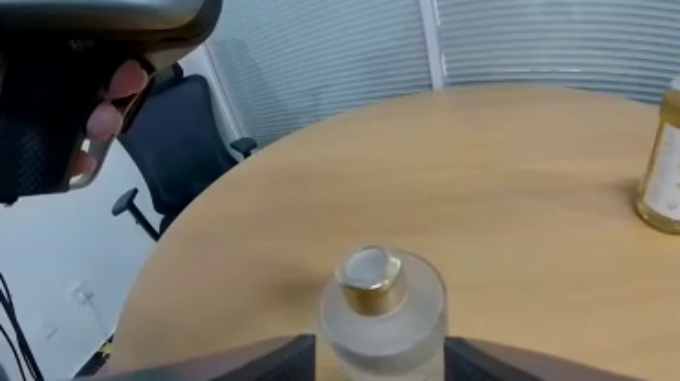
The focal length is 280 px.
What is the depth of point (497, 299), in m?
0.194
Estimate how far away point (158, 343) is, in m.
0.213
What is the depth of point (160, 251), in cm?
35.3
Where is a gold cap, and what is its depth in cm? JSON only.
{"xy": [371, 277], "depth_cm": 11.4}
